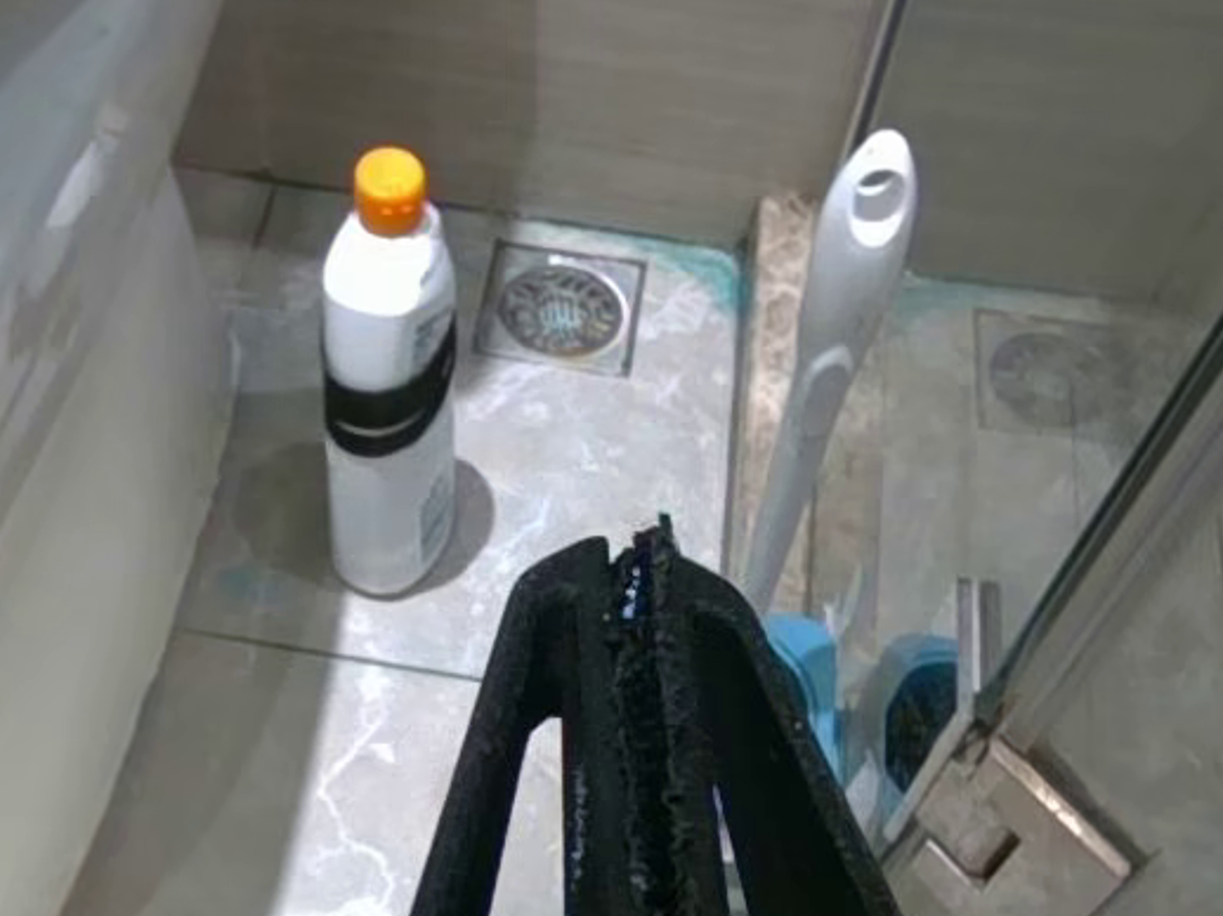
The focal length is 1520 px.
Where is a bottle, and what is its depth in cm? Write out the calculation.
Position in the image: (390, 385)
Edge pixels: (322, 371), (454, 371)
Span in pixels = 454 - 322 = 132 px
Real span ≈ 6.1 cm
Depth = focal length · real span / span in pixels = 1520 · 6.1 / 132 = 70.2 cm
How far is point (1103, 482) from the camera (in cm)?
38.3
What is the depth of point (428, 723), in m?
0.776
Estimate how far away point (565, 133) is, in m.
0.902
